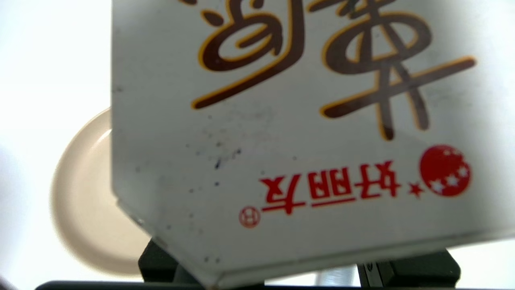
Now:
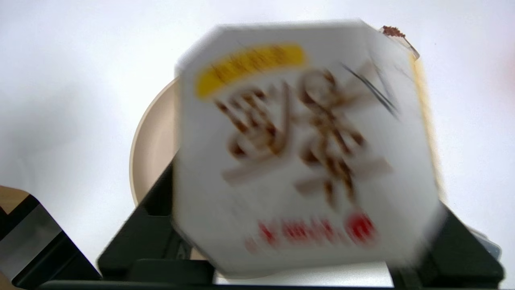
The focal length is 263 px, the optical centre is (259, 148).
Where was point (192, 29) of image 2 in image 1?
[97, 82]
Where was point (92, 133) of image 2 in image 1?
[17, 188]
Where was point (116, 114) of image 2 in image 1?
[38, 167]
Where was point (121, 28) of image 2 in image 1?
[33, 94]
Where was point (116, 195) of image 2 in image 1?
[45, 237]
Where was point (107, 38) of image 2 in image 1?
[22, 105]
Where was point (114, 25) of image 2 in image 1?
[26, 93]
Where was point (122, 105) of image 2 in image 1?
[42, 158]
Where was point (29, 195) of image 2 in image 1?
out of view
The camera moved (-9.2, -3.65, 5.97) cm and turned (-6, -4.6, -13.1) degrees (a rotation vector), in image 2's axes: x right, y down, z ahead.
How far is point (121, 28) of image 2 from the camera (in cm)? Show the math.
In image 1: (33, 94)
Lens distortion: small
Without the rotation = (33, 94) rotated by (6, 4.6, 13.1) degrees = (80, 22)
Disparity in x = 80 − 121 = -41 px
Pixels from centre = 80 − 259 = -179 px
Depth = (focal length × move right − pixels from centre × move ahead) / disparity = (263 × (-9.2) − (-179) × 5.97) / (-41) = (-2419.6 − (-1068.63)) / (-41) = -1350.97 / (-41) = 33.0 cm
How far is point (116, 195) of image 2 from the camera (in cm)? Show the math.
In image 1: (45, 237)
Lens distortion: small
Without the rotation = (45, 237) rotated by (6, 4.6, 13.1) degrees = (71, 159)
Disparity in x = 71 − 116 = -45 px
Pixels from centre = 71 − 259 = -188 px
Depth = (focal length × move right − pixels from centre × move ahead) / disparity = (263 × (-9.2) − (-188) × 5.97) / (-45) = (-2419.6 − (-1122.36)) / (-45) = -1297.24 / (-45) = 28.8 cm
